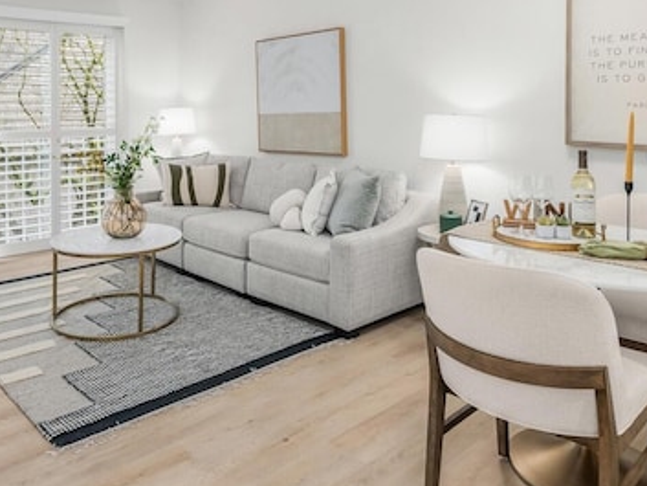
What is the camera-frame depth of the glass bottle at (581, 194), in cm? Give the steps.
Opposite edges: (583, 149), (583, 238)
Actual span across the line of sight ≈ 33.0 cm
Span in pixels = 238 - 149 = 89 px
Focal length ≈ 580 px
Depth = focal length · actual span / span in pixels = 580 · 33.0 / 89 = 215.1 cm
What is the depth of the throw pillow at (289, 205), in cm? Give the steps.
Opposite edges: (268, 214), (306, 194)
Actual span across the line of sight ≈ 30.3 cm
Span in pixels = √((306 - 268)² + (214 - 194)²) = 43 px
Depth = focal length · actual span / span in pixels = 580 · 30.3 / 43 = 408.7 cm
